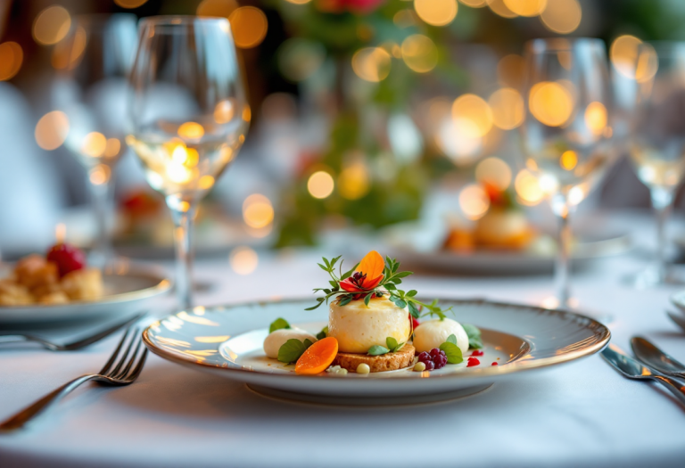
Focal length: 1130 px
What does the herb garnish at (374, 284) measure lengthwise? About 8.4 centimeters
The white mousse round at (367, 324) — how long is it? About 4.8 centimeters
Could you estimate how far the blurred background plate at (495, 261) is from the camera? About 108.7 centimeters
